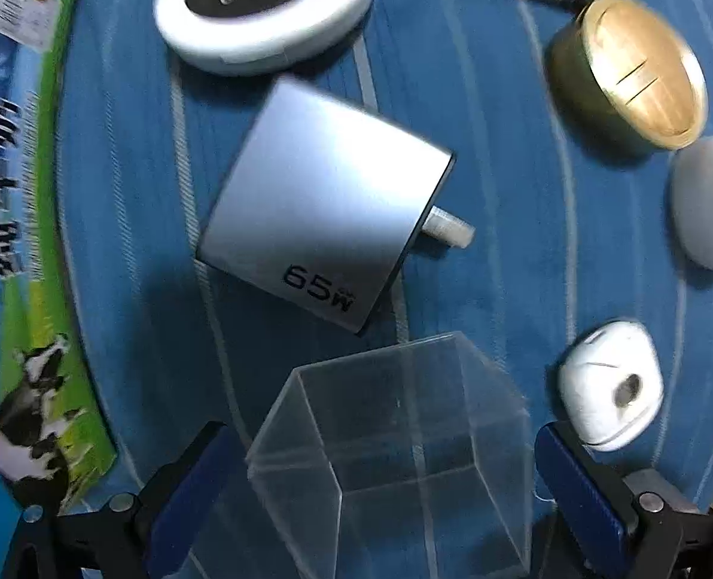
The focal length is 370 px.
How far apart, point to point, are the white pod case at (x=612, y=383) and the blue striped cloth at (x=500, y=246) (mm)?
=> 78
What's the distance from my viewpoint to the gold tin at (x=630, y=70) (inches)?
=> 3.7
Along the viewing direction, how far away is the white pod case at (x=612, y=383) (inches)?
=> 5.0
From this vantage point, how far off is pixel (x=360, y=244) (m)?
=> 0.108
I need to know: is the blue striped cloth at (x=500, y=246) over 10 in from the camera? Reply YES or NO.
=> NO.
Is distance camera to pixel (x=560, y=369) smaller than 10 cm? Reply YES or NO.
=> NO.
